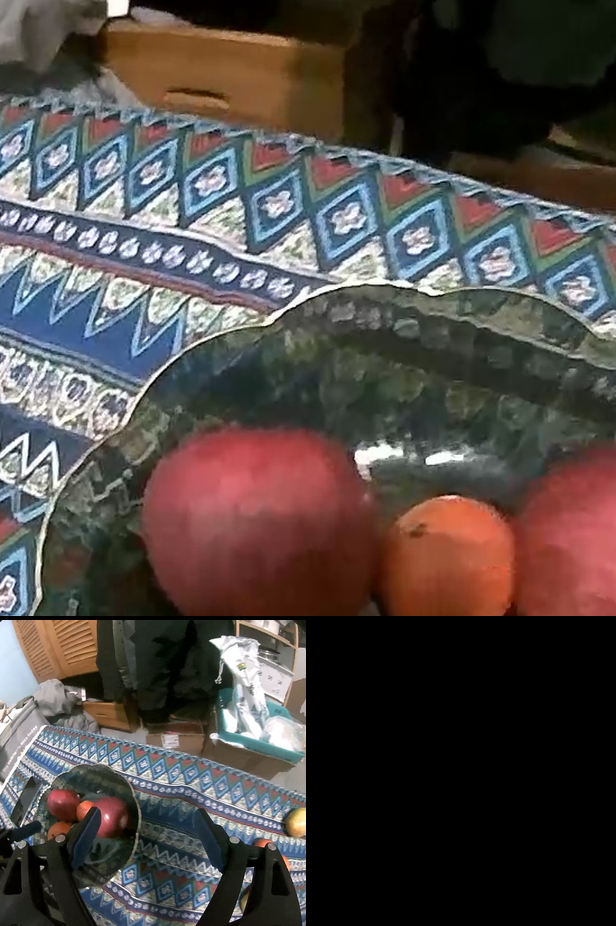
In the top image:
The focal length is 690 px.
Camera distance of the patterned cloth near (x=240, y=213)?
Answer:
32.5 centimeters.
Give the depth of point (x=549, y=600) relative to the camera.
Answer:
16.3 centimeters.
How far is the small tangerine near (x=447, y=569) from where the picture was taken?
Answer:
18.2 centimeters.
